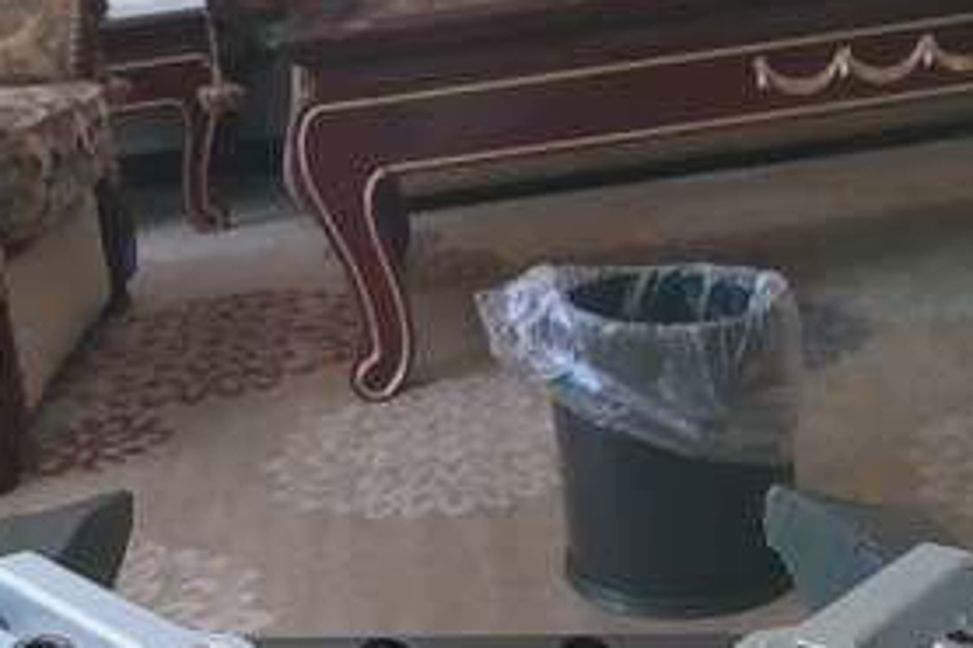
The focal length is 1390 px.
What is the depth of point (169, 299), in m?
2.576
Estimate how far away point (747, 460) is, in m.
1.189
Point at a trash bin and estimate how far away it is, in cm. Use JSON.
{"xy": [670, 366], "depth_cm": 116.6}
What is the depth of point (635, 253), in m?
2.440
